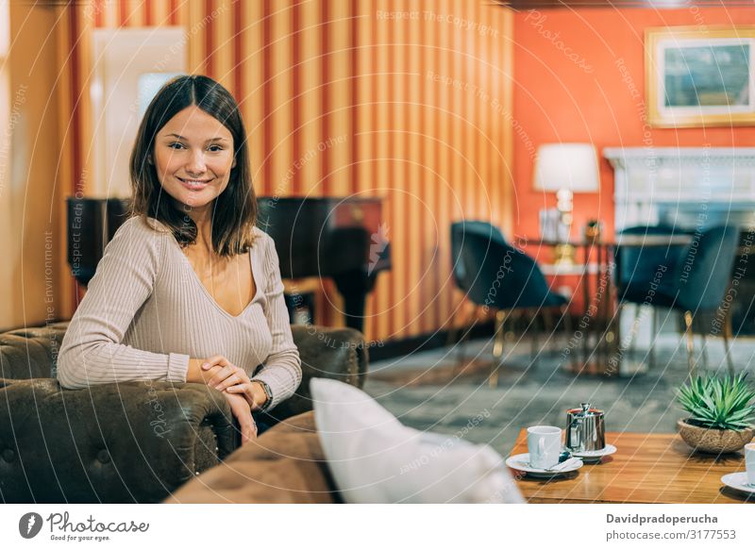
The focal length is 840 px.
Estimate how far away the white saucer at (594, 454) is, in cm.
139.2
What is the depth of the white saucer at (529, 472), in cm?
131.0
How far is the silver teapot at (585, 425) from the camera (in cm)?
140.8
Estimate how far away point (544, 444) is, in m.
1.301
